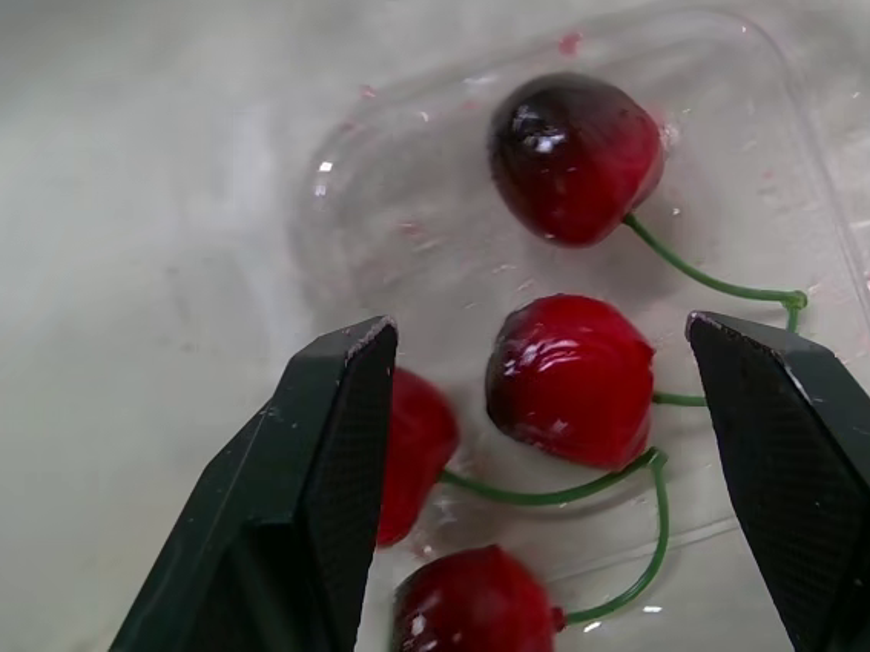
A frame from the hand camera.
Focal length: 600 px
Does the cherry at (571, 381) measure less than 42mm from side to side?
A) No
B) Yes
B)
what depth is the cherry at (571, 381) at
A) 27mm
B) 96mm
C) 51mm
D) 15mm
B)
